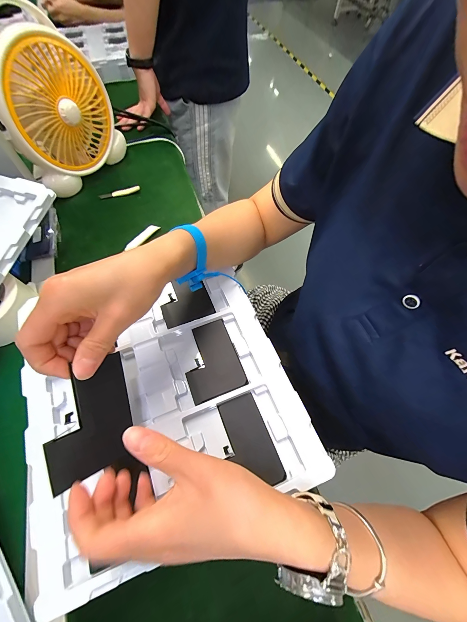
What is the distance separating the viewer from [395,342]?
0.717ft

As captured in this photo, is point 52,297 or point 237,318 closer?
point 52,297

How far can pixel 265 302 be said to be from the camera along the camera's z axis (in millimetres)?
605

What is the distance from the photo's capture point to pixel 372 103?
21.5 centimetres

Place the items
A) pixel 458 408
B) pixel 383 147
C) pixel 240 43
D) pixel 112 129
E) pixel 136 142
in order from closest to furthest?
pixel 458 408 < pixel 383 147 < pixel 112 129 < pixel 136 142 < pixel 240 43

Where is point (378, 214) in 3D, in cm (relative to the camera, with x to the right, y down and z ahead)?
(12.6, -8.2, 22.6)

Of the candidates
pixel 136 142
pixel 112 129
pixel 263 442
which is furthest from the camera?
pixel 136 142

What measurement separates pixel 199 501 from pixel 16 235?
1.449ft

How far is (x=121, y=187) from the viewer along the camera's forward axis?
556 mm

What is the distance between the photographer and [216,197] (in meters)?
1.013

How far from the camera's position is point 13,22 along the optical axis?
0.398 metres

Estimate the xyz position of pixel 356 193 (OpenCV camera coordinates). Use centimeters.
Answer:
(11.5, -10.8, 24.3)

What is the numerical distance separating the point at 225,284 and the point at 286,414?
0.598 feet

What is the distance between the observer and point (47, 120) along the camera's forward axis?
1.519 ft

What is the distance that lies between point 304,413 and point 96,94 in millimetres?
687

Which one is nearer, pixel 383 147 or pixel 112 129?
pixel 383 147

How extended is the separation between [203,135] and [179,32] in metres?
0.218

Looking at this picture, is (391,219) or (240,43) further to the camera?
(240,43)

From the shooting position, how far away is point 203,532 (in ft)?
0.491

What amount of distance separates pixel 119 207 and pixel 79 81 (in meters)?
0.236

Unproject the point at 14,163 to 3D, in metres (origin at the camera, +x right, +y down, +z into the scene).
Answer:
(-0.388, -0.257, 0.455)

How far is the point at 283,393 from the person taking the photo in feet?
0.905

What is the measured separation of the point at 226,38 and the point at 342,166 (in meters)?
0.725
